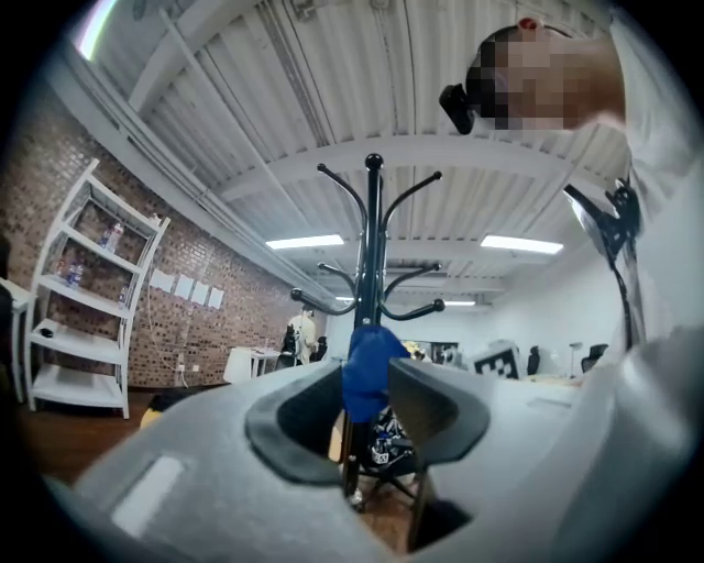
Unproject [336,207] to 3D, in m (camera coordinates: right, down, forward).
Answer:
(-0.305, -0.977, 2.131)

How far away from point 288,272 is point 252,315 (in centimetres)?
132.6

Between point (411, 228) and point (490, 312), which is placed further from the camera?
point (490, 312)

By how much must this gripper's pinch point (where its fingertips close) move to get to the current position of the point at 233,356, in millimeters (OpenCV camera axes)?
(-669, 360, 598)

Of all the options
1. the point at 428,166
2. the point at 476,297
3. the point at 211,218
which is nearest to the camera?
the point at 428,166

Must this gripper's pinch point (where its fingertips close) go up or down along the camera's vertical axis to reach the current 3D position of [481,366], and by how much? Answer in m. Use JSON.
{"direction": "down", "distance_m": 0.036}

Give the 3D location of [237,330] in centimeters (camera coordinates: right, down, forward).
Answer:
(-207.5, 88.0, 239.2)

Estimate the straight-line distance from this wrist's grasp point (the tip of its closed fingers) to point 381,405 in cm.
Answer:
11.6

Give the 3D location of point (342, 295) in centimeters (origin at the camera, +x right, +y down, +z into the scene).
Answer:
(-46.2, 47.2, 477.3)

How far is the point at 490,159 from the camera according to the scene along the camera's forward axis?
96.8 cm

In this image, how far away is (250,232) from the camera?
2.156 meters

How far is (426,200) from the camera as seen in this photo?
1803mm

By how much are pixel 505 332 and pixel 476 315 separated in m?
1.049

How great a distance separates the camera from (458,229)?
2168mm

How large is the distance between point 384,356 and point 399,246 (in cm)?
260.7

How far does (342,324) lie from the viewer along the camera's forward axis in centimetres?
521.7

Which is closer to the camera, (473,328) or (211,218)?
(211,218)

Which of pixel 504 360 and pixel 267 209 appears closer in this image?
pixel 504 360

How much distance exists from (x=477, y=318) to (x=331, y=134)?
561.2cm

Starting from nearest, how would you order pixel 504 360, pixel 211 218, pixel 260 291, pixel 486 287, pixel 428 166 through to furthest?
pixel 504 360 → pixel 428 166 → pixel 211 218 → pixel 260 291 → pixel 486 287

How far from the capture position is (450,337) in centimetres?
451.6

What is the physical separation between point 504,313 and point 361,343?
5.326m

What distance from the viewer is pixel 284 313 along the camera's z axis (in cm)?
370.0

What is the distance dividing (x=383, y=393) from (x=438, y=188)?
2030 millimetres

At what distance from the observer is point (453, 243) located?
243.3 centimetres

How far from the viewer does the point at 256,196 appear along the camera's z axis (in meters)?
1.981

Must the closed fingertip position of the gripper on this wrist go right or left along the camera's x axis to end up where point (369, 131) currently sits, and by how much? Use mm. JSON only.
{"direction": "right", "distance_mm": 83}
